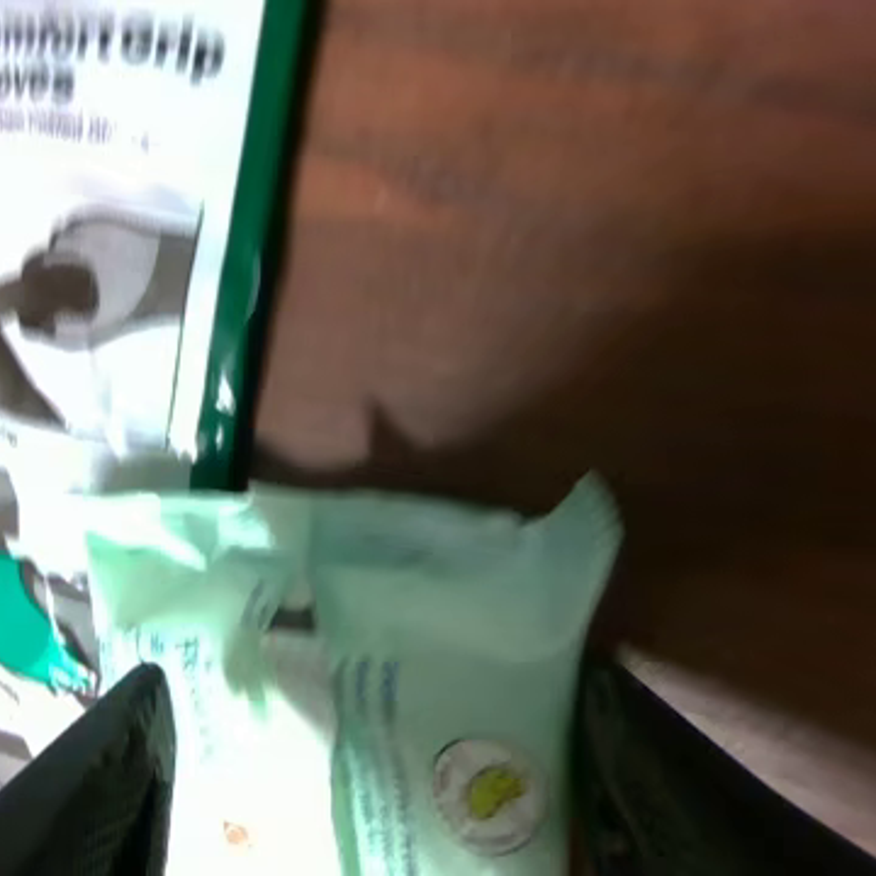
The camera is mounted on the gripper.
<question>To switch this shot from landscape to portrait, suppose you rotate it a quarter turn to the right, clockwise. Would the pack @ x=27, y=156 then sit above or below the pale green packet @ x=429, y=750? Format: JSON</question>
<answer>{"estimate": "above"}</answer>
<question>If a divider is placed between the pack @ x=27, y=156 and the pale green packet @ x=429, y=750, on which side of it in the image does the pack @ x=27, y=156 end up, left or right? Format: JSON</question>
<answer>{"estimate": "left"}</answer>
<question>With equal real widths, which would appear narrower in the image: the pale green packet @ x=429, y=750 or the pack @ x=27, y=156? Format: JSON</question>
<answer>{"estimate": "the pack"}</answer>
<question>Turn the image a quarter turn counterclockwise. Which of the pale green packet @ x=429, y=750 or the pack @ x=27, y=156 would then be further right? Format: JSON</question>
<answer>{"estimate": "the pale green packet"}</answer>
